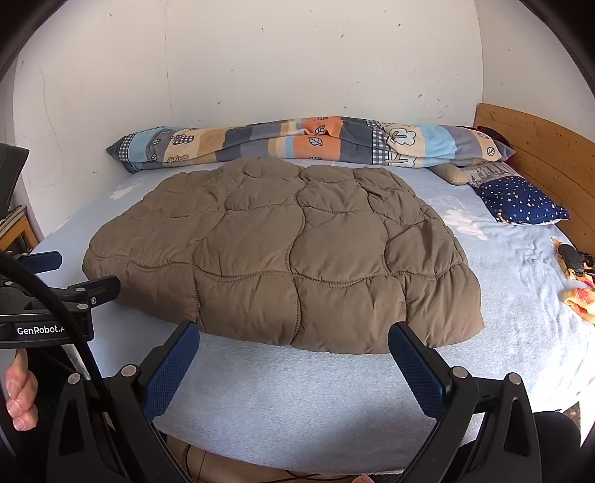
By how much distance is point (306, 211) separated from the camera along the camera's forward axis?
256 millimetres

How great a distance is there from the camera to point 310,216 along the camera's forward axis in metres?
0.249

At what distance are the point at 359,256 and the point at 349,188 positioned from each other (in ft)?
0.407

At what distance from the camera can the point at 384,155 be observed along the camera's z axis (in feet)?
2.371

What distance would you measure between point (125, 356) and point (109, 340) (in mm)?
46

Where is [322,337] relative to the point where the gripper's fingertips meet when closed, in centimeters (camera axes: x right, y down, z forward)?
(2.3, 3.3, 5.8)

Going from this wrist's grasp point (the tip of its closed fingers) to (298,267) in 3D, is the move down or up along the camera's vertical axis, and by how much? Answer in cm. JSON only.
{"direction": "up", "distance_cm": 2.7}

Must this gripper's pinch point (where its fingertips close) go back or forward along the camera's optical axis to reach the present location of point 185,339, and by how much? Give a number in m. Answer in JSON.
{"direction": "back", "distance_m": 0.043}

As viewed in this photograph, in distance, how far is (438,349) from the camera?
0.207 m

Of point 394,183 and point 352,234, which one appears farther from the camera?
point 394,183

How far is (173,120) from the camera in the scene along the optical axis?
1.158 meters

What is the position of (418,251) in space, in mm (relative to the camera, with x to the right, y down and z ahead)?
(131, -5, 216)

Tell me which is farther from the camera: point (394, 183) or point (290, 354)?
point (394, 183)

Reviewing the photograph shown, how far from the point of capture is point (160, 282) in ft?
0.675

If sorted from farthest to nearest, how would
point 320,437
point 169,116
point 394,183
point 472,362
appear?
point 169,116
point 394,183
point 472,362
point 320,437

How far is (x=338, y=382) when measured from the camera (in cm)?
20.1

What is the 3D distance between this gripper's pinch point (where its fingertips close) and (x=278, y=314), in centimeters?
6.4

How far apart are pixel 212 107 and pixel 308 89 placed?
1.899 feet

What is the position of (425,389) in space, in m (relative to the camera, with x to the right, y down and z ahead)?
(0.048, 0.049, 0.064)

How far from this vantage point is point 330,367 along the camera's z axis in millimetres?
212

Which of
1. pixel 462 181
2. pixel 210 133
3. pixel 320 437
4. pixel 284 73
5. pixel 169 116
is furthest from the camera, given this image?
pixel 169 116

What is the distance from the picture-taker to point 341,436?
15.8cm

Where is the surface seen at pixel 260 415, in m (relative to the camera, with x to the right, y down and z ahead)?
(-0.031, 0.150, 0.177)

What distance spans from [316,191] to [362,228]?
0.277 feet

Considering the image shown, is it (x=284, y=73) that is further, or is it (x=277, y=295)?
(x=284, y=73)

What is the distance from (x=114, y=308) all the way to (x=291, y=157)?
2.437 feet

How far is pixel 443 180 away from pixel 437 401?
0.864 metres
